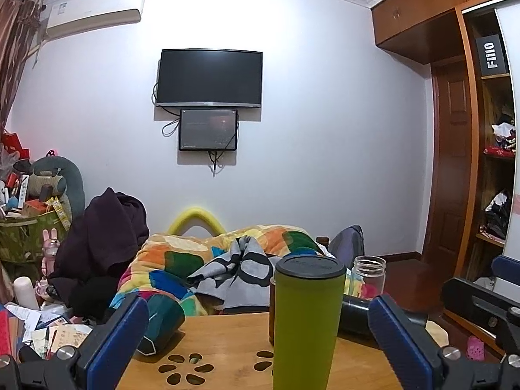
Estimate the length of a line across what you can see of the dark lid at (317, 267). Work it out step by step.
Actual size ≈ 6.3 cm
Edges: (276, 267), (345, 267)
Size in pixels = 345 - 276 = 69 px
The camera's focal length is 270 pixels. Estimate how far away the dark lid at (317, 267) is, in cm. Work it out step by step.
Depth = focal length × actual size / size in pixels = 270 × 6.3 / 69 = 24.7 cm
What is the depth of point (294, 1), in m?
1.646
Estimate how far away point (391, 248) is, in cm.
239.5
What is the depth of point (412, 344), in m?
0.073
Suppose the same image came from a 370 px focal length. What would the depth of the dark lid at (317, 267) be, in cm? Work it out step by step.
Depth = focal length × actual size / size in pixels = 370 × 6.3 / 69 = 33.8 cm
